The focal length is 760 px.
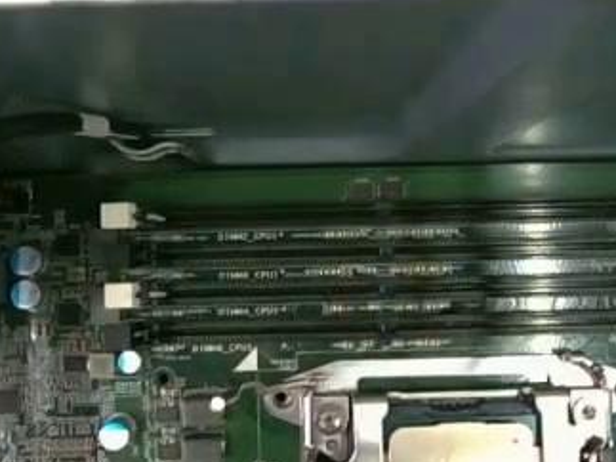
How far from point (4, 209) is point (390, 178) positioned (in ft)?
0.347

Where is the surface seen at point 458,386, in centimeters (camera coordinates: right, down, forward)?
(4.0, 4.2, 20.6)

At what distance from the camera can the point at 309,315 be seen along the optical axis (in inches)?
8.11

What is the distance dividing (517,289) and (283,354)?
0.218 feet

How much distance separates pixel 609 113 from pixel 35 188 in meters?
0.144

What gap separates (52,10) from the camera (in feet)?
0.199

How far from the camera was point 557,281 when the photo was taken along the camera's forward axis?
8.31 inches

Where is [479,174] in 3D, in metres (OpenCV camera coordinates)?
(0.047, -0.015, 0.212)

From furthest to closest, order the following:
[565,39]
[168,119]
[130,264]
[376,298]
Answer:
1. [376,298]
2. [130,264]
3. [168,119]
4. [565,39]

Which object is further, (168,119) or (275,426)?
(275,426)

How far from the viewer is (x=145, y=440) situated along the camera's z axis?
201 millimetres

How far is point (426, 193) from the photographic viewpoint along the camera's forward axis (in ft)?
0.691

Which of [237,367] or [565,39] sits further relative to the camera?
[237,367]

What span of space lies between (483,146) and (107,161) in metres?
0.096

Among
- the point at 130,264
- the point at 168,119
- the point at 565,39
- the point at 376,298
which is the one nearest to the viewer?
the point at 565,39

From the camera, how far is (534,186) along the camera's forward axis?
0.213 m

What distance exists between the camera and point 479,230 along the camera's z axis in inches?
8.29

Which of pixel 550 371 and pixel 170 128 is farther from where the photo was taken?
pixel 550 371

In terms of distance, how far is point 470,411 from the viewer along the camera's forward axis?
20.3 centimetres

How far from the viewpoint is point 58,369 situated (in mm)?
200

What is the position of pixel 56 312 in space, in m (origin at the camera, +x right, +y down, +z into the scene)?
(-0.068, 0.022, 0.201)

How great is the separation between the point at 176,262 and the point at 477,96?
94mm

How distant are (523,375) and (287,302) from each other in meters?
0.067
